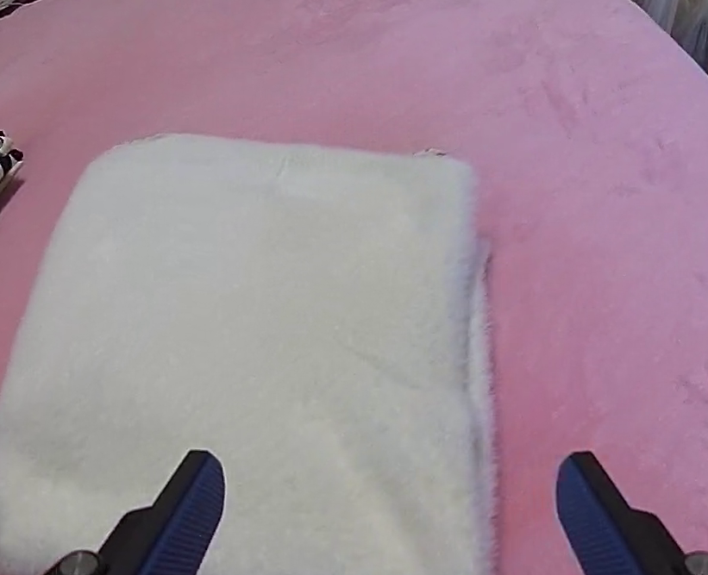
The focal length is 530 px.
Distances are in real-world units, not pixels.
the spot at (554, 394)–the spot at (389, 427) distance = 9.5 cm
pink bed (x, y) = (561, 111)
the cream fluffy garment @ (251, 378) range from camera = 24.6 cm
